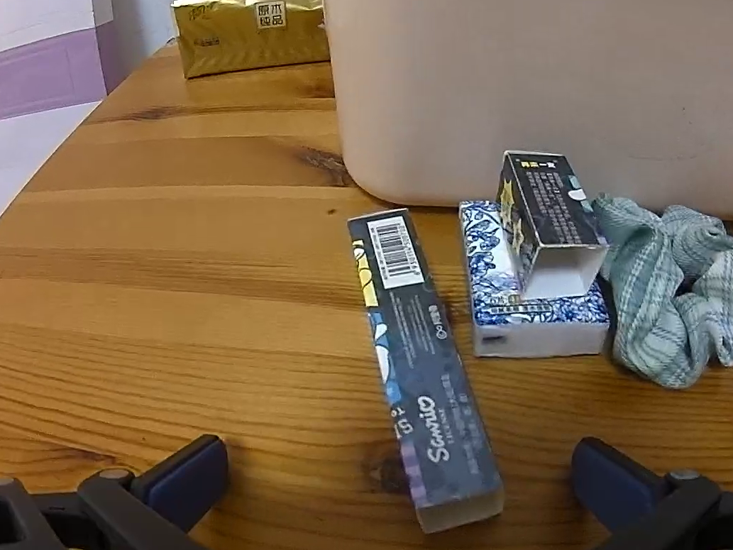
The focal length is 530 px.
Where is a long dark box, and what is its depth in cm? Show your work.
Location: (426, 370)
Opposite edges: (381, 379), (460, 358)
Apparent size = √((460 − 381)² + (379 − 358)²) = 82 px
Physical size ≈ 2.4 cm
Distance from the camera = focal length × physical size ÷ apparent size = 530 × 2.4 ÷ 82 = 15.5 cm
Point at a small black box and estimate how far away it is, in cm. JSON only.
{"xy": [550, 223], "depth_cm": 16.0}
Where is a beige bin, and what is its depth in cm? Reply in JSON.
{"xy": [579, 65], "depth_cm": 16.5}
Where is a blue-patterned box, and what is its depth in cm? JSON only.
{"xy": [533, 315], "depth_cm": 16.9}
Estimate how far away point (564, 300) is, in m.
0.171
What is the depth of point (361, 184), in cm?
22.9
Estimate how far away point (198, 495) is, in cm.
12.2
